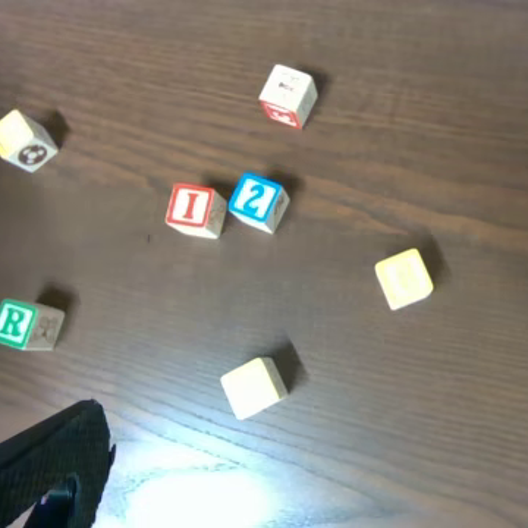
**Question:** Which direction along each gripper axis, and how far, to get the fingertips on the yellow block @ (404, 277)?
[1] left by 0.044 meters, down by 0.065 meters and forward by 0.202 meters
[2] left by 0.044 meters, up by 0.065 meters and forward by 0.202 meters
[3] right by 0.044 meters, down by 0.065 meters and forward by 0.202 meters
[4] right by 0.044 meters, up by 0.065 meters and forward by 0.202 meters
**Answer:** 3

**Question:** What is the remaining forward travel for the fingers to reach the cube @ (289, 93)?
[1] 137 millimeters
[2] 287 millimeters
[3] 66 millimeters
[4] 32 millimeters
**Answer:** 2

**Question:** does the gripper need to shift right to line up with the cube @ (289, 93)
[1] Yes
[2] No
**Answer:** 2

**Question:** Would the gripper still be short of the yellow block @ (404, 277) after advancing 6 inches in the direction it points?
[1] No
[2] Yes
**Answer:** 2

